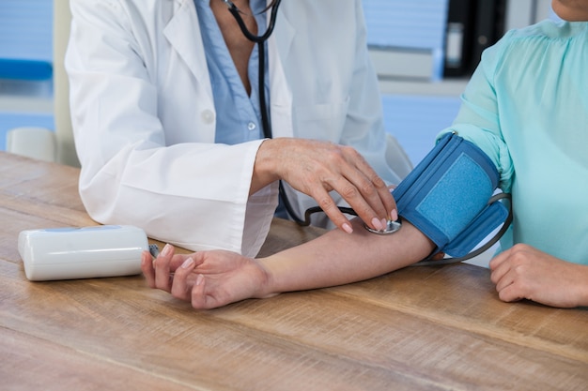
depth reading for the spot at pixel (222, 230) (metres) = 1.50
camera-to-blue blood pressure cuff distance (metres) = 1.48
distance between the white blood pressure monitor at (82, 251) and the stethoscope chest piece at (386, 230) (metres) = 0.33
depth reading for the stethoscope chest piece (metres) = 1.46
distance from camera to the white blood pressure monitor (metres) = 1.36
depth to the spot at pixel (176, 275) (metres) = 1.30
